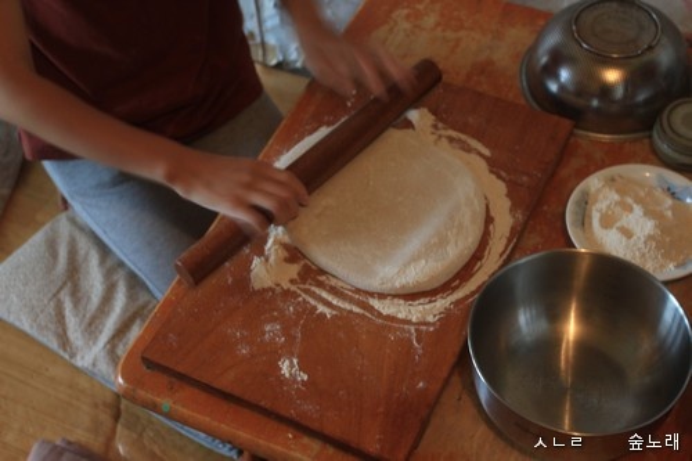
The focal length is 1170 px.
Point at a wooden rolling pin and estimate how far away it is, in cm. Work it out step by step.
Location: (314, 168)
Edge pixels: (181, 276), (436, 68)
Size in pixels = sqrt((436 - 181)**2 + (276 - 68)**2) = 329 px
True size ~ 36.7 cm
Distance from the camera = focal length * true size / size in pixels = 1170 * 36.7 / 329 = 130.5 cm
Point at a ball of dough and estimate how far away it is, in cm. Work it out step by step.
Location: (393, 218)
Edge pixels: (296, 245), (482, 191)
Size in pixels = sqrt((482 - 296)**2 + (245 - 191)**2) = 194 px
True size ~ 21.4 cm
Distance from the camera = focal length * true size / size in pixels = 1170 * 21.4 / 194 = 129.1 cm
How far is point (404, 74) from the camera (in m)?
1.362
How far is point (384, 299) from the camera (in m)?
1.231
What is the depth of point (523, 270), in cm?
118.5
